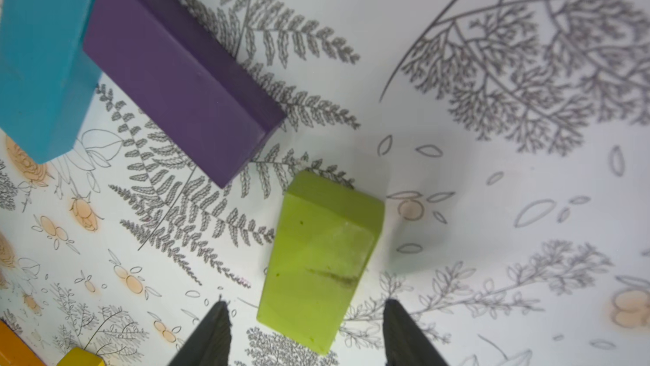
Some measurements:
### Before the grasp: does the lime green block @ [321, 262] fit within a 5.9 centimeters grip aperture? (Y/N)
Y.

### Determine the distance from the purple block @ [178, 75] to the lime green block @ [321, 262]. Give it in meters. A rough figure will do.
0.07 meters.

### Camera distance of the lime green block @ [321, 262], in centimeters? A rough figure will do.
9 centimeters.

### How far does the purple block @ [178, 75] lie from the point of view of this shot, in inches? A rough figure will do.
3 inches.

